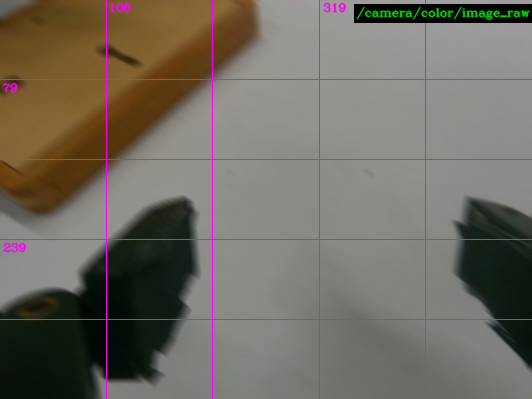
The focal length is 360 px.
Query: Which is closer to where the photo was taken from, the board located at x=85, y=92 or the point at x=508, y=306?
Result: The point at x=508, y=306
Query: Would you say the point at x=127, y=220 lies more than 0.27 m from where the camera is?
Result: No
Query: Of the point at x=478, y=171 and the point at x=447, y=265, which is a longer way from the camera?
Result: The point at x=478, y=171
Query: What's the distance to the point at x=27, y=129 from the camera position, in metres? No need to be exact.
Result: 0.17 m
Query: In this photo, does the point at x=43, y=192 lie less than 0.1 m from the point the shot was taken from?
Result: No
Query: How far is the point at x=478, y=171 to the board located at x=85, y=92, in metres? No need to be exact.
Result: 0.19 m
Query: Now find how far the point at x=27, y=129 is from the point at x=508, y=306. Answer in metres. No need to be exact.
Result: 0.19 m
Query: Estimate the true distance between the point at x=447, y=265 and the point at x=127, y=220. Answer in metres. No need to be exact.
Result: 0.14 m
